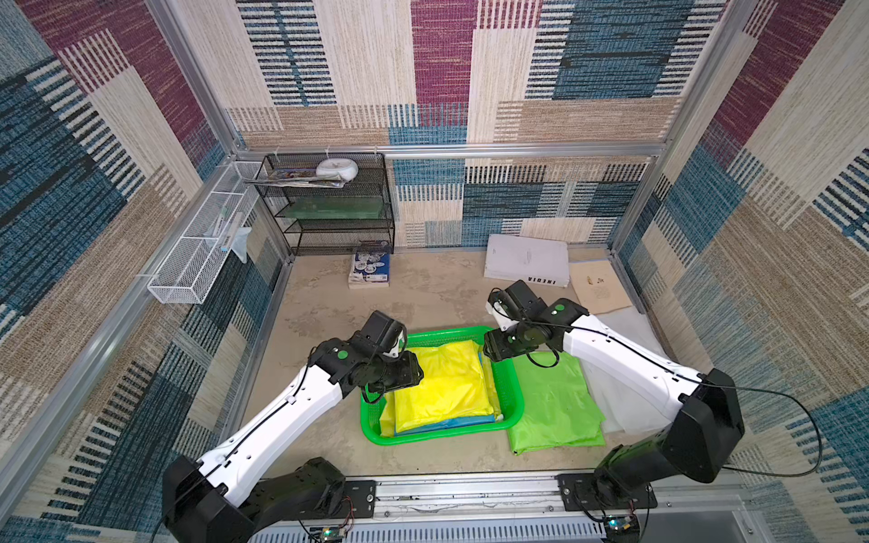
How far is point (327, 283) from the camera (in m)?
1.144
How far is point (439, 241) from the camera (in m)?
1.244
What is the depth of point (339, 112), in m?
0.884
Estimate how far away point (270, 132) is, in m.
0.919
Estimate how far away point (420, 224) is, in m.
1.193
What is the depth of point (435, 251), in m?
1.247
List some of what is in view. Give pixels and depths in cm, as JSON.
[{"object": "beige paper booklet", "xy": [596, 285], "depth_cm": 111.3}, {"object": "white round object on shelf", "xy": [347, 169], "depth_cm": 90.2}, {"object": "black wire mesh shelf", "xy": [337, 201], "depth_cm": 108.5}, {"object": "magazines on shelf", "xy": [303, 177], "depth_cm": 94.5}]
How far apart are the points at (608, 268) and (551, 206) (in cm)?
29.0
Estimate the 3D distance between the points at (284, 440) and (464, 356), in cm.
51.1
